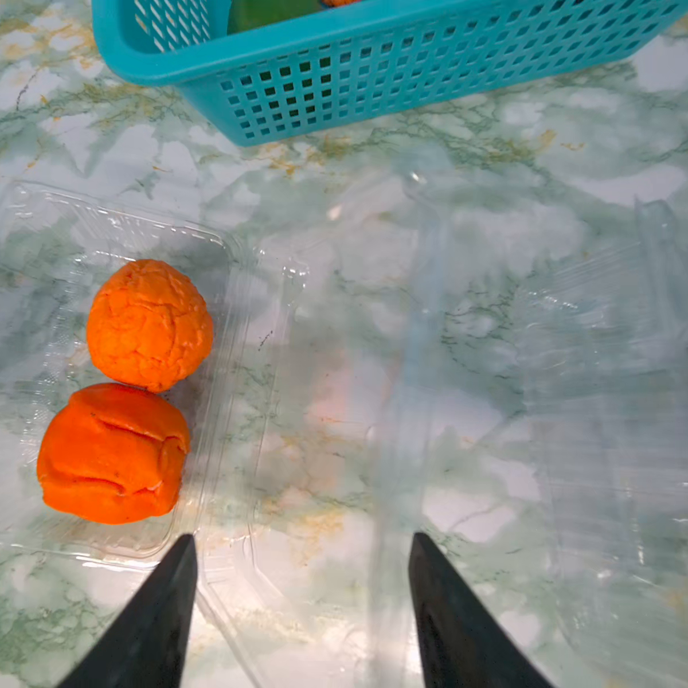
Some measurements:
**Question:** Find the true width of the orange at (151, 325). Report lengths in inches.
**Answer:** About 2.6 inches.

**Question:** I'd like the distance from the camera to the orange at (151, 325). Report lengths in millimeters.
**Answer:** 206 millimeters from the camera.

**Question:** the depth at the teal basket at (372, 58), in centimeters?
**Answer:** Roughly 20.7 centimeters.

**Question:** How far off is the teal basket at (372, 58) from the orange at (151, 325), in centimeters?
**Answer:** Around 17.8 centimeters, point to point.

